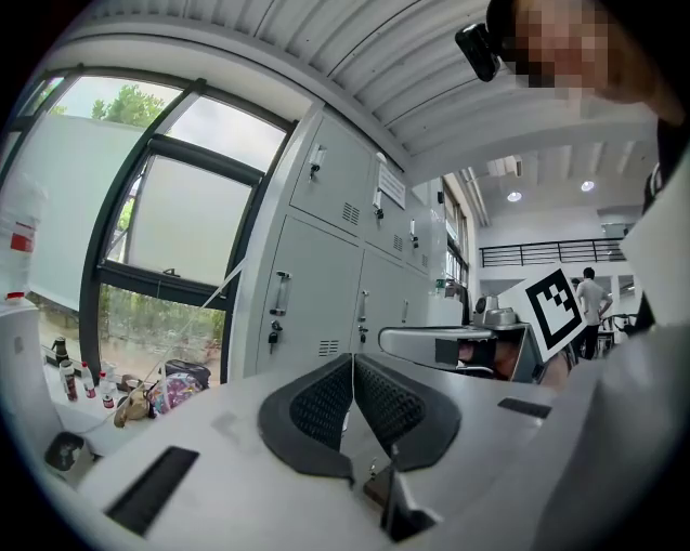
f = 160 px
[request] Given point [359, 144] and point [319, 130], return the one closer to the camera.
[reply] In the depth comparison of point [359, 144] and point [319, 130], the closer one is point [319, 130].
[request] How much farther away does point [373, 139] sit than point [315, 348]?
[reply] With point [315, 348] set to zero depth, point [373, 139] sits at 87.5 centimeters.
[request] Let me know the depth of point [376, 339].
[reply] As far as I can tell, point [376, 339] is 59.9 centimeters from the camera.
[request] How much extra depth does point [380, 148] have over point [296, 288]?
[reply] Point [380, 148] sits deeper in the scene than point [296, 288], by 99.2 centimeters.
